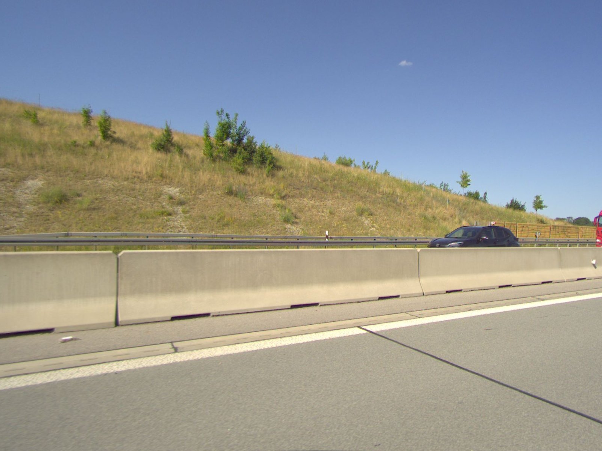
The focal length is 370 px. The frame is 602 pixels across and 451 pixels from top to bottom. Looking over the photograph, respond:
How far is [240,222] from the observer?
1032 inches

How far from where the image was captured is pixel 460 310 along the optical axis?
6523 millimetres

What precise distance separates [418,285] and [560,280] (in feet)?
17.4

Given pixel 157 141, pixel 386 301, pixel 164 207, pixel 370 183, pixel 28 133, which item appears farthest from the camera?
pixel 370 183

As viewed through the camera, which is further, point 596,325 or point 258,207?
point 258,207

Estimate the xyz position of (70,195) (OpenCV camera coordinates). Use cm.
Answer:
(-1400, -173, 2336)

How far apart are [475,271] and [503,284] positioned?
0.93 m

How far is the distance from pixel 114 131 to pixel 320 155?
2687 cm

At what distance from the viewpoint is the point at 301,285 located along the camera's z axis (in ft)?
22.5

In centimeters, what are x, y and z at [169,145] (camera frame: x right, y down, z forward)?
(-1150, -676, 3329)

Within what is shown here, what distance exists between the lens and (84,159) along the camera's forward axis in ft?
90.3

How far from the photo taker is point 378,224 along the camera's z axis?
32.2 meters

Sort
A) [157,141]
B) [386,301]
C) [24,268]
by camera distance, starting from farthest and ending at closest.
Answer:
[157,141] > [386,301] > [24,268]

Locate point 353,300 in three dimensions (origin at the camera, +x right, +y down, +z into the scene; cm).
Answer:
(104, 140, 716)

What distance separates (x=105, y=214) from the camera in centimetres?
2269

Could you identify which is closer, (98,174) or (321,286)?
(321,286)

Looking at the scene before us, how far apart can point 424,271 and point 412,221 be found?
90.6ft

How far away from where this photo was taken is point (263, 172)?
3460 centimetres

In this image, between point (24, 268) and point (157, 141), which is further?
point (157, 141)

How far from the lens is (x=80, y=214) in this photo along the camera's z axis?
72.7 ft

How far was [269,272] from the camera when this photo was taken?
6.57 metres

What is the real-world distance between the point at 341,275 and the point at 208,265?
262 centimetres

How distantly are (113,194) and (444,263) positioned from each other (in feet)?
74.1
